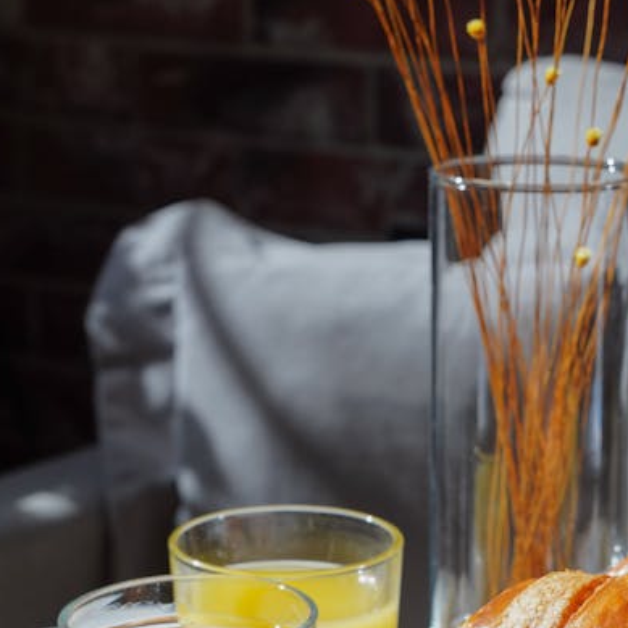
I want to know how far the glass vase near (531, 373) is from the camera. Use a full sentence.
The glass vase near (531, 373) is at a depth of 108.7 centimeters.
